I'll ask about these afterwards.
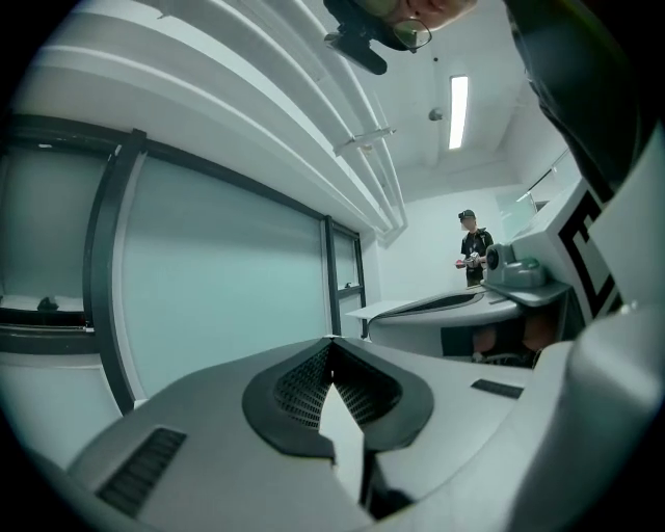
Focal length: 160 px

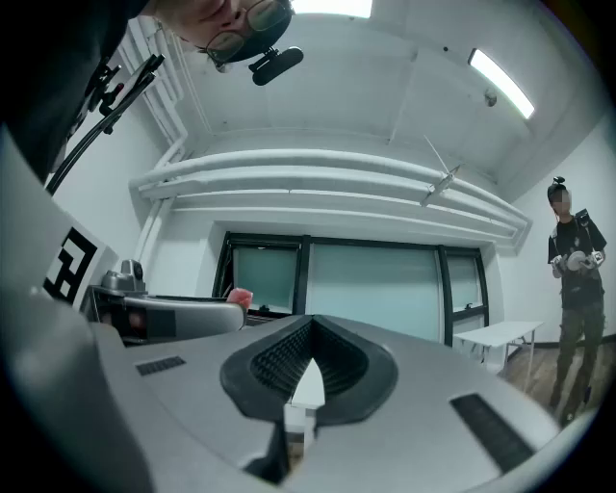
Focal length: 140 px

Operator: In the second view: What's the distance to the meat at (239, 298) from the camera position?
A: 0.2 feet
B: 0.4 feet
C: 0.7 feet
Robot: B
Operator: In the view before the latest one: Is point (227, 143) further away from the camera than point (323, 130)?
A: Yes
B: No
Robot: B
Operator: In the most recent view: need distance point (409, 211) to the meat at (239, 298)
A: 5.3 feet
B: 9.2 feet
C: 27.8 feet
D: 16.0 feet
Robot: A
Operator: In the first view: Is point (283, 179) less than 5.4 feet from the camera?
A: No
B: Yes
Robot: B
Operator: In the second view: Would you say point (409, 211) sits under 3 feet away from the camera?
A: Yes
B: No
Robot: B
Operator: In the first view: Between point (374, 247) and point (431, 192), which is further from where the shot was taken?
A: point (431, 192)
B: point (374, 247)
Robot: A
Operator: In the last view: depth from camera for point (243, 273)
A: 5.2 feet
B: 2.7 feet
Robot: A
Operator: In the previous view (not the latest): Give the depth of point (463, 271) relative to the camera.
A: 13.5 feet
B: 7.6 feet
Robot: B
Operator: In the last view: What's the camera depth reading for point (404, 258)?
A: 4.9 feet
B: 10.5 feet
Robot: A
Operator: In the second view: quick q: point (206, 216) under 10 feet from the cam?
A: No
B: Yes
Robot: B
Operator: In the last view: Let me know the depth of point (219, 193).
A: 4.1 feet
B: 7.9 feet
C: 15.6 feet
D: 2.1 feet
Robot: A
